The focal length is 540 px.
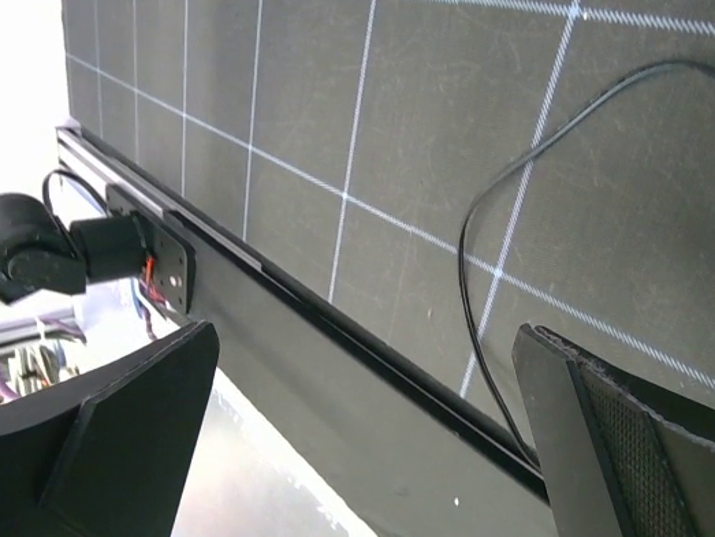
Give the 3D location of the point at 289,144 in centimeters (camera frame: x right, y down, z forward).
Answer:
(-4.3, -7.9, 34.2)

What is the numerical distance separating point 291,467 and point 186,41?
33.9cm

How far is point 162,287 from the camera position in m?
0.523

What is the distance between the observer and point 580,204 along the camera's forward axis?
0.204m

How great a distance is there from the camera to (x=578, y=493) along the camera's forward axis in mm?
105

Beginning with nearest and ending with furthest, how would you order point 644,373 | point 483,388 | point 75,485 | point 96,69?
1. point 75,485
2. point 644,373
3. point 483,388
4. point 96,69

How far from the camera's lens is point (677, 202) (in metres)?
0.177

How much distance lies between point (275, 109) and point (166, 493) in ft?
0.905

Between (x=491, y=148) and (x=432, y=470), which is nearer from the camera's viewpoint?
(x=491, y=148)

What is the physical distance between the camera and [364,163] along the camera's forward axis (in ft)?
0.962

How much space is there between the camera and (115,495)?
0.094 meters

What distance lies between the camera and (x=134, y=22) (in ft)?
1.598

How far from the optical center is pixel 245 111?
374 mm

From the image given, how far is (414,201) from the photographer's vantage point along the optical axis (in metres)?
0.270

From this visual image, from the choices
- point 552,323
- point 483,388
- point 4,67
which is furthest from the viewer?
point 4,67

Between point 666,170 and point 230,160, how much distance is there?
0.304 meters

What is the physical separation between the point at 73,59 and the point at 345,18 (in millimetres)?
497

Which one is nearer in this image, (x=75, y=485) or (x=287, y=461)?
(x=75, y=485)

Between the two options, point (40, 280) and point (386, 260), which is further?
point (40, 280)

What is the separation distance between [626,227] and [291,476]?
31.6cm

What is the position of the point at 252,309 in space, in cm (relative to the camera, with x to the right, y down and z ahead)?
(-8.0, 3.1, 41.2)

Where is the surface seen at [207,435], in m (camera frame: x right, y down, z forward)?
(-0.147, 0.163, 0.527)

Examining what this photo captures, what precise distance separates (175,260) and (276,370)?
0.517 feet
